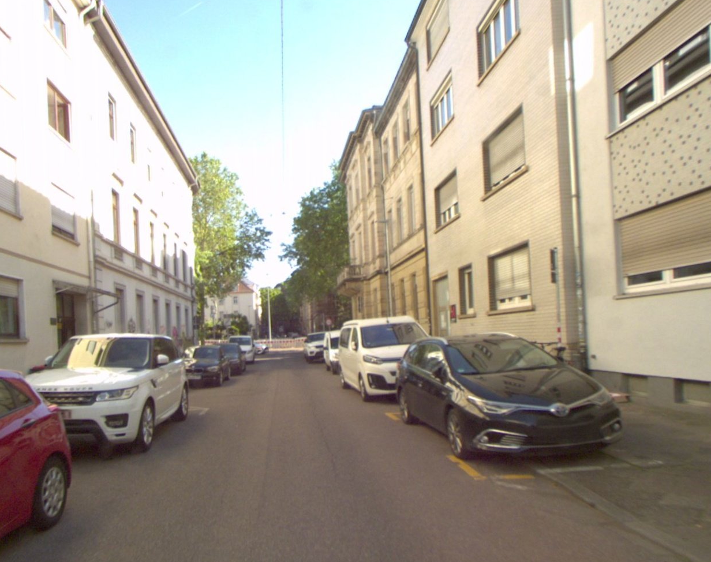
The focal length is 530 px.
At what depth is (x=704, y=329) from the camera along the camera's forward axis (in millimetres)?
8096

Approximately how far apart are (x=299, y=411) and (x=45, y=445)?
25.3 feet

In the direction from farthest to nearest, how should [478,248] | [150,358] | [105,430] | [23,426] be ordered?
[478,248]
[150,358]
[105,430]
[23,426]

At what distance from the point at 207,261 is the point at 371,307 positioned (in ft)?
49.8

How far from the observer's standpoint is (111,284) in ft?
58.4

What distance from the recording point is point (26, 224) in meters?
11.9

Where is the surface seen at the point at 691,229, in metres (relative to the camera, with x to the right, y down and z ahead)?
(4.73, -0.68, 8.57)

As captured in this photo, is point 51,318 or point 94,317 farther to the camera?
point 94,317

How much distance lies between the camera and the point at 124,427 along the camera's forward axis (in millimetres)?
6320

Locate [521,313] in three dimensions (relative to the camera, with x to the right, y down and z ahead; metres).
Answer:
(3.68, 0.80, 12.82)

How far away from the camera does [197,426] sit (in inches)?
381

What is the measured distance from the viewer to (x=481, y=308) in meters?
15.4

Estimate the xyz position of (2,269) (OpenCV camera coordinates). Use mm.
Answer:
(-7758, -292, 10557)

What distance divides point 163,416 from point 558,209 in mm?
8610

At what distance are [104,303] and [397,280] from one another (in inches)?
584

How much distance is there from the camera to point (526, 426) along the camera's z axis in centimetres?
587

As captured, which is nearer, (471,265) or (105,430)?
(105,430)

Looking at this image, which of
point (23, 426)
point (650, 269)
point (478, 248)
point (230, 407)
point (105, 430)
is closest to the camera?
point (23, 426)

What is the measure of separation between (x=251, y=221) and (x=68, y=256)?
120ft

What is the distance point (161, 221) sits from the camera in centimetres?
2643

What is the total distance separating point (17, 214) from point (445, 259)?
13.0 metres

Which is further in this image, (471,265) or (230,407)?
(471,265)

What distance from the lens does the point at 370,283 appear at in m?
32.4
